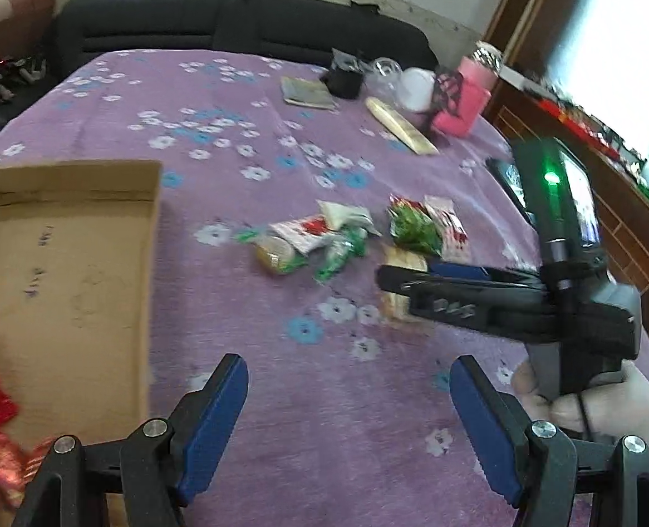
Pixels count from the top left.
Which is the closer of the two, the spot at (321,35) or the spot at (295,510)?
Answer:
spot at (295,510)
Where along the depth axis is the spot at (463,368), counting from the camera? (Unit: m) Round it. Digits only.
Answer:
0.10
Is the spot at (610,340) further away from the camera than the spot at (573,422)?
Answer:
no
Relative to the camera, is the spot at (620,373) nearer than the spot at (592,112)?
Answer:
yes
